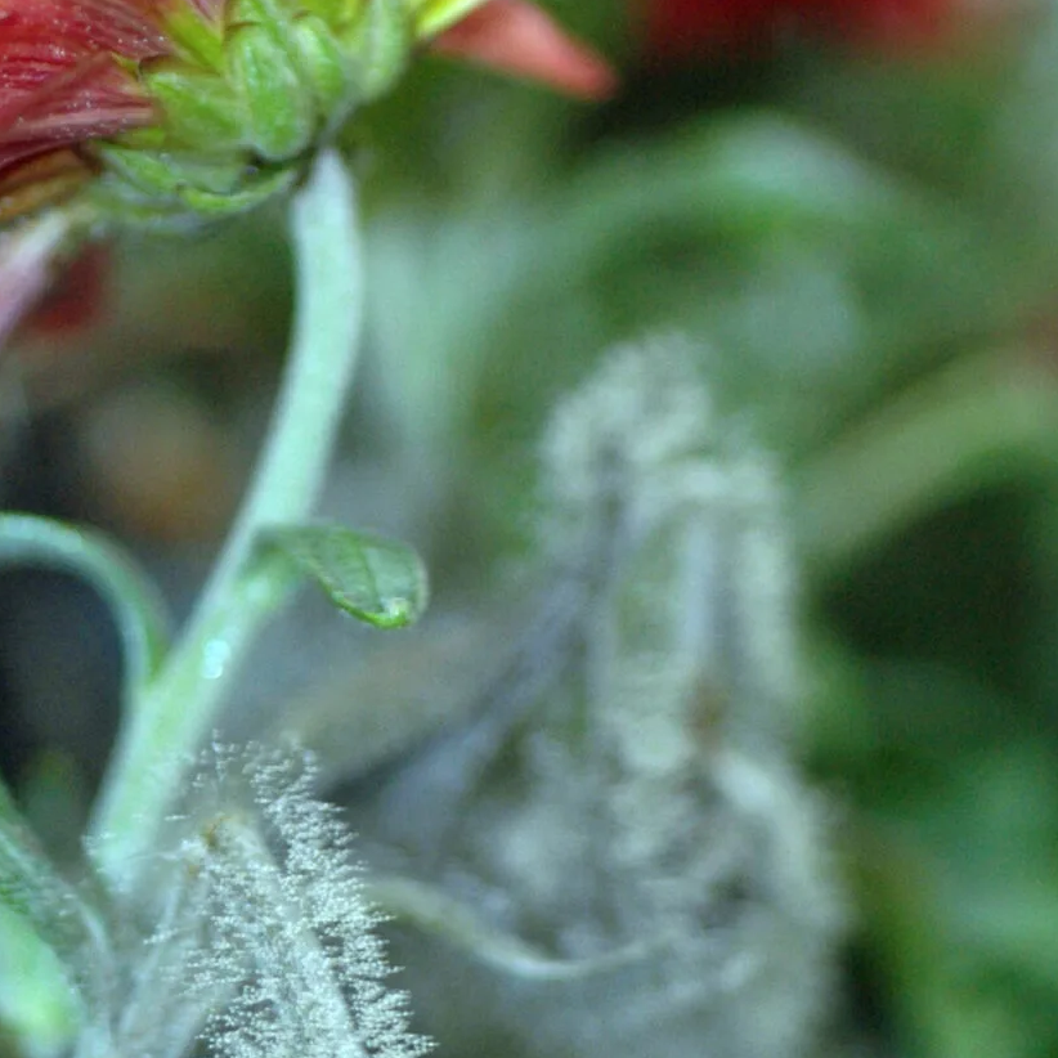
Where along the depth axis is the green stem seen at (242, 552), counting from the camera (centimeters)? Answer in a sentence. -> Measured from the camera, the green stem seen at (242, 552) is 16.1 cm away.
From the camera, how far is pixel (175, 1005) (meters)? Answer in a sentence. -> Pixel (175, 1005) sits 0.153 m from the camera.
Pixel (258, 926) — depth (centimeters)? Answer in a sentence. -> Pixel (258, 926) has a depth from the camera of 14.7 cm.
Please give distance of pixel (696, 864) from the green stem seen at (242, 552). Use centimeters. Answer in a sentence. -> Going straight from pixel (696, 864) to the green stem seen at (242, 552) covers 4.8 cm.
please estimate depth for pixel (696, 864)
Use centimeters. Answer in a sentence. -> Pixel (696, 864) appears at a camera distance of 20.0 cm.
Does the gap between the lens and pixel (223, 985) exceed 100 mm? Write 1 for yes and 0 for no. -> 1
